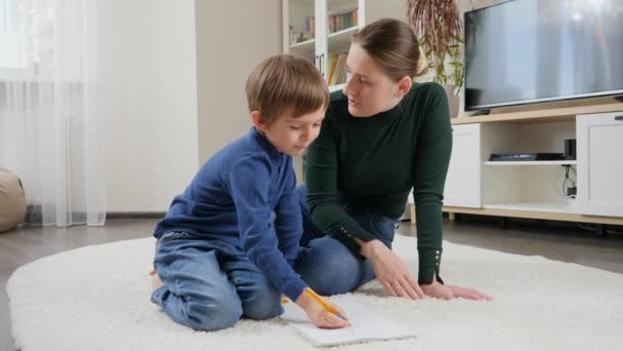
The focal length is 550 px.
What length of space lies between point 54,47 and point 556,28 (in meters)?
2.64

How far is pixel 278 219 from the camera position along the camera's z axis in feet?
3.87

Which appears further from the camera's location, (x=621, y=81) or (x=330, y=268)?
(x=621, y=81)

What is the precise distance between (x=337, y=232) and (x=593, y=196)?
1554 millimetres

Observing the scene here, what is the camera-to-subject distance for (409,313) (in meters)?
1.11

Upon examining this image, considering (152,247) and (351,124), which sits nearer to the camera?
(351,124)

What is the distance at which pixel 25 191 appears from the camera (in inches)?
121

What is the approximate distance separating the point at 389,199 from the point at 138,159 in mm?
2428

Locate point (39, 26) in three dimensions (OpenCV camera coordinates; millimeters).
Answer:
(-1509, -827, 3059)

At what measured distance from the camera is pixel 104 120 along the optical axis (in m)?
3.36

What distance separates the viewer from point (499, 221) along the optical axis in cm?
304

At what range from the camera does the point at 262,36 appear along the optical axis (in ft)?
12.1

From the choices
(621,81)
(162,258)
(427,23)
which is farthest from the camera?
(427,23)

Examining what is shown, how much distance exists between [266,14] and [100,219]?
171cm

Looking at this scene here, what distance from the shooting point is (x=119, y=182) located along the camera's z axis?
343 cm

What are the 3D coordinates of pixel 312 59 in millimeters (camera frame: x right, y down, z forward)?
(3, -758, 3594)

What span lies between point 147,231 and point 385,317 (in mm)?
1913

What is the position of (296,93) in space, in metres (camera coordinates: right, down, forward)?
(-0.03, -0.15, 1.01)

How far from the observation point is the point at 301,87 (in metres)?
1.01

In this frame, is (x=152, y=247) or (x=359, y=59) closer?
(x=359, y=59)

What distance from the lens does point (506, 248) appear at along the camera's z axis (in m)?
2.08

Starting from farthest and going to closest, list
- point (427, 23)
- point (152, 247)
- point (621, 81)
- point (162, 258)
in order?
point (427, 23) → point (621, 81) → point (152, 247) → point (162, 258)

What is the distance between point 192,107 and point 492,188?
6.04ft
